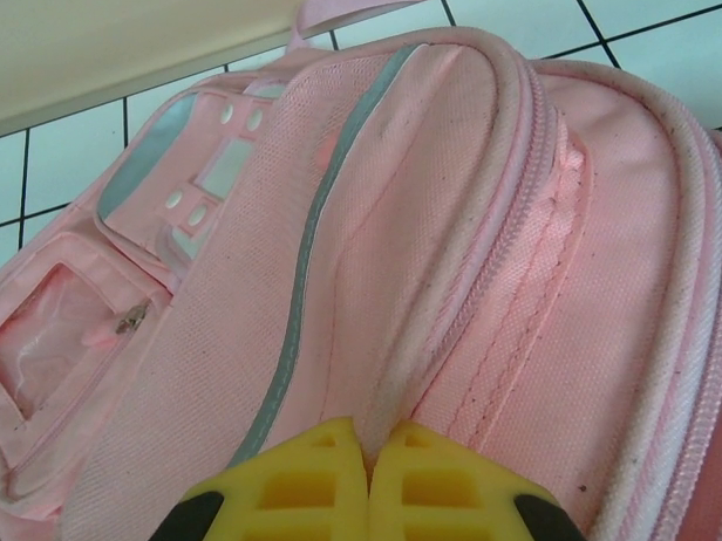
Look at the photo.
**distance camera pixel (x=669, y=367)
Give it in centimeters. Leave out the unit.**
9.7

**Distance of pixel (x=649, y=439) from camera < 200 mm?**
yes

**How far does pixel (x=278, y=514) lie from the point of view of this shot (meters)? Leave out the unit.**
0.059

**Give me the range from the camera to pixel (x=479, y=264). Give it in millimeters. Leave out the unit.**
99

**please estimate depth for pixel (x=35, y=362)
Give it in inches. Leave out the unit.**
11.0

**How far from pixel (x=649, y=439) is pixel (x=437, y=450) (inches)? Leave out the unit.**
1.9

